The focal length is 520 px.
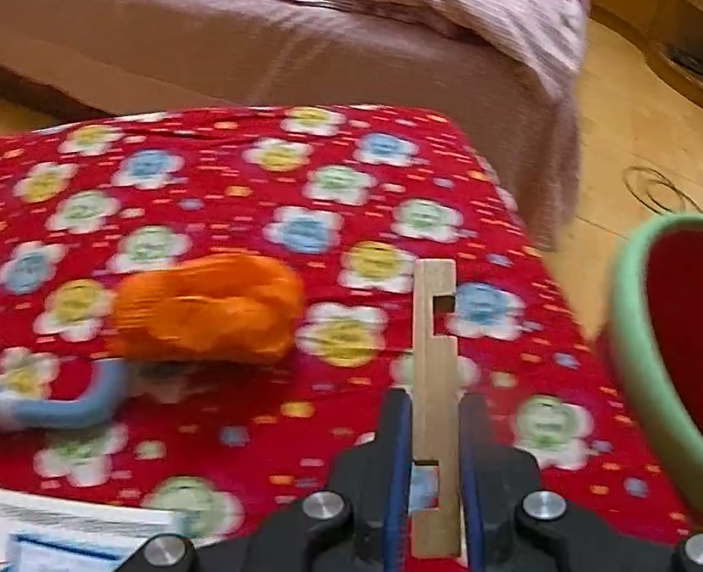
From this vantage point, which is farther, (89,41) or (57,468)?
(89,41)

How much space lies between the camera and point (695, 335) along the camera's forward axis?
38.4 cm

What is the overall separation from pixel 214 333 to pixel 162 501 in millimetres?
72

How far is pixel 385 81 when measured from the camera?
2.659 feet

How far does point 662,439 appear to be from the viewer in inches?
8.66

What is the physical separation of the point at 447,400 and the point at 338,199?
0.213 m

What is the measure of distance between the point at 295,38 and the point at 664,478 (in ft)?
2.775

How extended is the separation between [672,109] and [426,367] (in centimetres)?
237.5

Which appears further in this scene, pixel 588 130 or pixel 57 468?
pixel 588 130

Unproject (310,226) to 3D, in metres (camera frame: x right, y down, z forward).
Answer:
(-0.024, -0.034, 0.297)

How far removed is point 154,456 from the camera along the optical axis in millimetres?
198

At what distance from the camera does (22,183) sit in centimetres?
29.4

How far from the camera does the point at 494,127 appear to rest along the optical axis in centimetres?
79.6

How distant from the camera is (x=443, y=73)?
30.36 inches

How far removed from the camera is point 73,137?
0.328m

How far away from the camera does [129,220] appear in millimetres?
284

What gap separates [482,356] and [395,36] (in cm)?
69.3

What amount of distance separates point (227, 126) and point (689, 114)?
2.301 m

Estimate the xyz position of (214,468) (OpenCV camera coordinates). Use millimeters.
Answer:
(-58, 73, 199)

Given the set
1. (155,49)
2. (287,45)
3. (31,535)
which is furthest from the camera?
(155,49)

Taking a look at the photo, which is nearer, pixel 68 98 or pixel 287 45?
pixel 287 45

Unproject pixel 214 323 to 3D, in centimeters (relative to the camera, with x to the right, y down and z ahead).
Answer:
(-5.2, 1.4, 19.2)

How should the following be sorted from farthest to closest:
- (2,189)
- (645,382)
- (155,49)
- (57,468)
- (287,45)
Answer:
1. (155,49)
2. (287,45)
3. (2,189)
4. (645,382)
5. (57,468)
